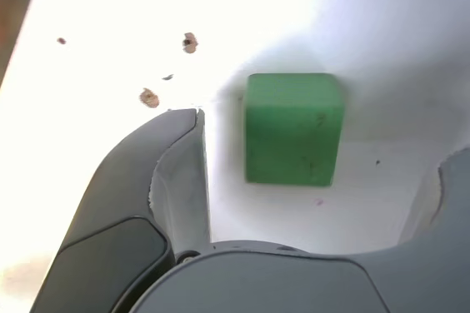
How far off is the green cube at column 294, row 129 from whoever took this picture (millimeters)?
133
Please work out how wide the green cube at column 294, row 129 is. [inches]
1.5
